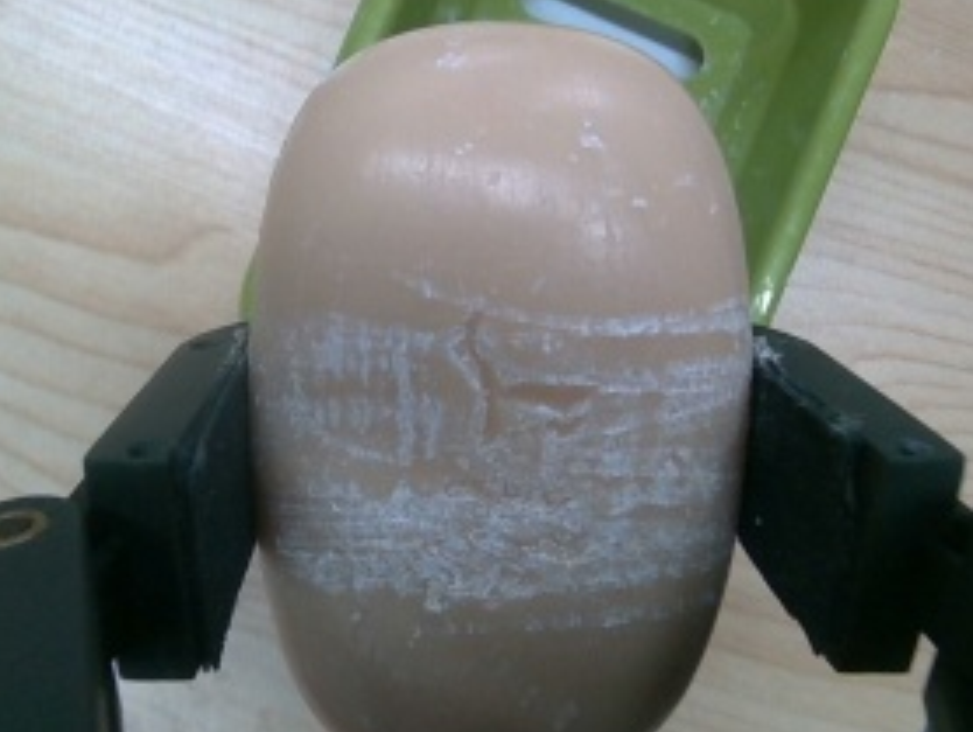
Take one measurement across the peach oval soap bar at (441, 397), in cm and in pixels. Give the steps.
Actual span ≈ 4.7 cm
Opposite edges: (253, 397), (743, 397)
Apparent span = 743 - 253 = 490 px
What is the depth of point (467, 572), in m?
0.071
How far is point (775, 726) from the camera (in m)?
0.180
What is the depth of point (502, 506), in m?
0.070
